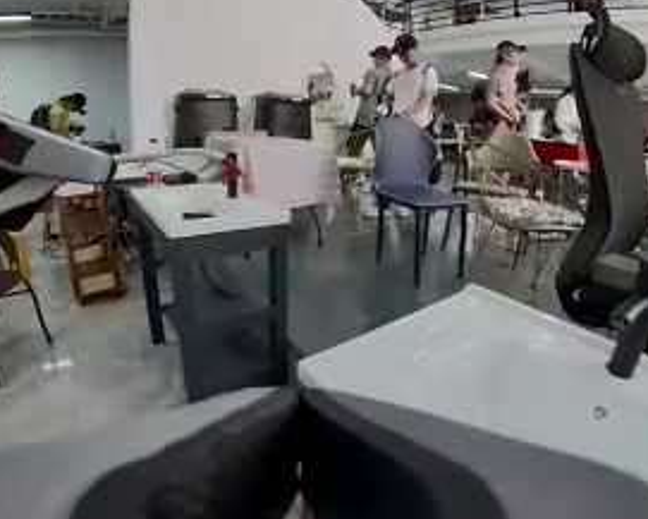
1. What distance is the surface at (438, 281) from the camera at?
About 1.89m.
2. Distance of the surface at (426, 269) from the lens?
Estimated at 2.05m.
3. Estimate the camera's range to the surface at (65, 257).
The camera is 2.66m from the surface at (65, 257).
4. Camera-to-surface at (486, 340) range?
Somewhere near 0.54m.
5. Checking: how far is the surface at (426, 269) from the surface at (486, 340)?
About 1.55m apart.
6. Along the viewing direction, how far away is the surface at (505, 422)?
Close to 0.39m.
